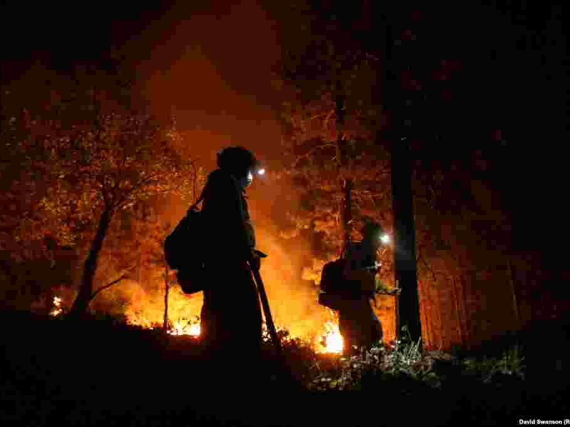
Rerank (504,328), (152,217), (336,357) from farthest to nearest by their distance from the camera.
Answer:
(152,217) > (504,328) > (336,357)

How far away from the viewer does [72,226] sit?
17.0 m

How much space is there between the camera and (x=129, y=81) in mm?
18968

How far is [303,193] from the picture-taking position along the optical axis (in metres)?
20.5

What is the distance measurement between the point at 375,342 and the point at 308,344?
402 cm

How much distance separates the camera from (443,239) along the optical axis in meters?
14.1

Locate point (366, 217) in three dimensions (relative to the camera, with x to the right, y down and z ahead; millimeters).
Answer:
(3027, 163, 14651)

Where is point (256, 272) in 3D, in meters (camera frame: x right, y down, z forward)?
(-0.24, 0.50, 3.28)

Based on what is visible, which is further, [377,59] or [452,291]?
[452,291]

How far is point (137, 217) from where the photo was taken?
82.6 feet

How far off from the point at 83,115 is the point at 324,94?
10915mm

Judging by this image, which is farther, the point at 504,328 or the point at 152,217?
the point at 152,217

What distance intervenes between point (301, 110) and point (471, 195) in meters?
6.65

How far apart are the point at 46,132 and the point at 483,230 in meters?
16.8

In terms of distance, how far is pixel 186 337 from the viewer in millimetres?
8876

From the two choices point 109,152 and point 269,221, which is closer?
point 109,152

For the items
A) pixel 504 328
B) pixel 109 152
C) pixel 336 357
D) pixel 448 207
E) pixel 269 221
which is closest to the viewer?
pixel 336 357

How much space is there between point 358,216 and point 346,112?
13.0 feet

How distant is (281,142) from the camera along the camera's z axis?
51.1 feet

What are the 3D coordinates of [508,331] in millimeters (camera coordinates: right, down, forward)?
(6463, 3408, 11532)

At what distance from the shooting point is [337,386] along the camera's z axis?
4242 millimetres

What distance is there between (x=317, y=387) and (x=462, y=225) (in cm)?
1077

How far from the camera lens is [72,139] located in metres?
16.7
